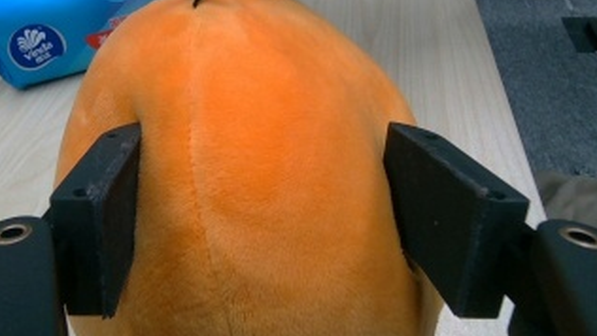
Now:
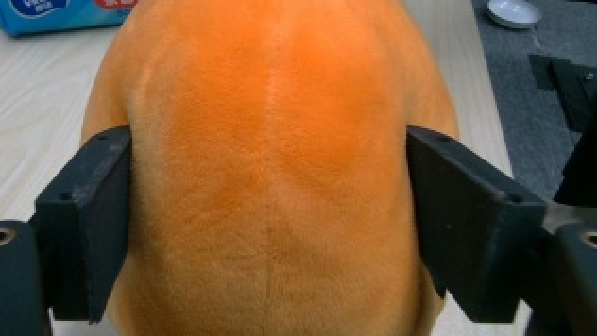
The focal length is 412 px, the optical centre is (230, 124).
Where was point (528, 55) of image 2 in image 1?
[561, 19]
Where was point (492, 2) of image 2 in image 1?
out of view
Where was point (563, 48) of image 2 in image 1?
out of view
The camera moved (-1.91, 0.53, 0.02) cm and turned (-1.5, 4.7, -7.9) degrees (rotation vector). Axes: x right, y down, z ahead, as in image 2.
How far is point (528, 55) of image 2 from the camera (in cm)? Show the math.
Match in image 1: (561, 19)
Lens distortion: small
Corrected for the turn = (561, 19) rotated by (1.5, -4.7, 7.9) degrees = (521, 56)
Parallax in x = 521 - 528 = -7 px, too small to triangulate
Estimated depth ≈ 126.6 cm
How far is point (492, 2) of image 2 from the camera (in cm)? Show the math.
Match in image 1: out of view, so can't triangulate
Estimated depth ≈ 139.5 cm
